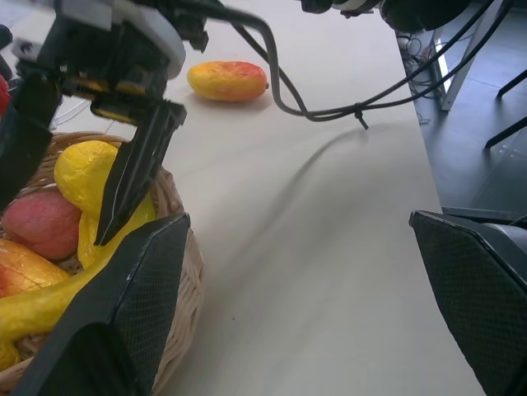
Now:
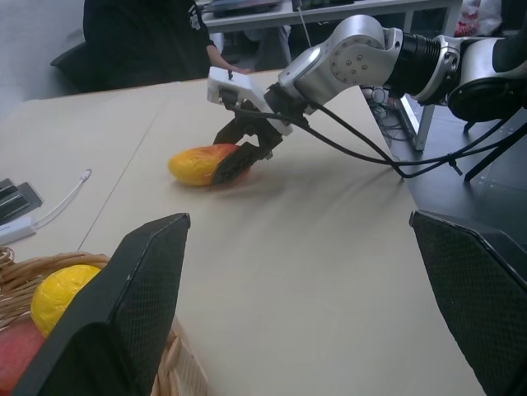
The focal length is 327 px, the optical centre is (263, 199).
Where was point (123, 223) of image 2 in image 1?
hidden
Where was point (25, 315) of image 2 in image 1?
[49, 187]
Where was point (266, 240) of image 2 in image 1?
[271, 157]
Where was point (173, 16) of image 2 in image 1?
out of view
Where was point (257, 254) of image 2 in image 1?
[260, 168]
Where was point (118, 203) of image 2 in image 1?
hidden
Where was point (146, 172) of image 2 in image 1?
hidden
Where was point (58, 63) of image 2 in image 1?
out of view
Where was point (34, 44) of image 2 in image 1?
out of view
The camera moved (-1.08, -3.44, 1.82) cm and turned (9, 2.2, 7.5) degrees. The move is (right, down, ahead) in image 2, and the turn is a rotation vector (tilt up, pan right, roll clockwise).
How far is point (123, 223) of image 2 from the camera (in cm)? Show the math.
Same point in image 1: hidden, so can't triangulate
Estimated depth: about 42.2 cm
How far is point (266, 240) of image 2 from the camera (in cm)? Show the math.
Same point in image 1: (271, 157)
Lens distortion: small
Without the rotation = (271, 157) rotated by (-9, -2.2, -7.5) degrees = (256, 209)
Parallax in y = 209 - 240 = -31 px
Pixels from centre = 209 - 199 = 10 px
Depth = (focal length * move down - pixels from centre * move ahead) / parallax = (327 * (-3.44) - 10 * 1.82) / (-31) = (-1124.88 - 18.2) / (-31) = -1143.08 / (-31) = 36.9 cm
